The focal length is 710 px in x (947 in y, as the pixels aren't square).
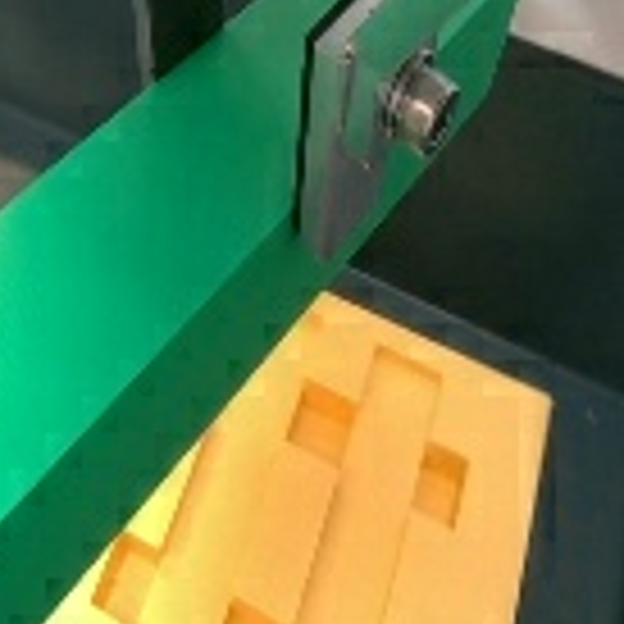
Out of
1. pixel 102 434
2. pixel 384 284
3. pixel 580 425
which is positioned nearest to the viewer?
pixel 102 434

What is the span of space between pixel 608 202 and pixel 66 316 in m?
0.373

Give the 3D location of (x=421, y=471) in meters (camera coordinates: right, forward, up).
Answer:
(0.061, 0.417, -0.068)

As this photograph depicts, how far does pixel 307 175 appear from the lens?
12.5 cm

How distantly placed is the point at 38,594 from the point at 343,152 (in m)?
0.074

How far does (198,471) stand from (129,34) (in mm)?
234

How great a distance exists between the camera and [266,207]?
0.131 m

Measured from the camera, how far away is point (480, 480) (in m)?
0.394

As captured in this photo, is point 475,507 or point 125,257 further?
point 475,507

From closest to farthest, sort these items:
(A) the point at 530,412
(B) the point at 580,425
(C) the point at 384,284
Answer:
1. (A) the point at 530,412
2. (B) the point at 580,425
3. (C) the point at 384,284

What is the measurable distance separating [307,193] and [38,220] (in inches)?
1.90

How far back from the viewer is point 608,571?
0.439m

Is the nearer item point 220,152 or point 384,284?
point 220,152

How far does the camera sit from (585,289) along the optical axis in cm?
45.7

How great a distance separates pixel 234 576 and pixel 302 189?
0.262 meters

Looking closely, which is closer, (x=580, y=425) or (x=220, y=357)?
(x=220, y=357)

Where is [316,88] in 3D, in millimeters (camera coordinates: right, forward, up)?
(1, 113, 27)

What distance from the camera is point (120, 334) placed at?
114 millimetres

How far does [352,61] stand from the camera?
0.356ft

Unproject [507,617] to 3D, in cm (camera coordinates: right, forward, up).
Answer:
(9.4, 36.5, -11.2)

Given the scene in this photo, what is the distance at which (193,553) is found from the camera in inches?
14.57

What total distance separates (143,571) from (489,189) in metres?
0.261

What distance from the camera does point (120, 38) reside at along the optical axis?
47.6cm
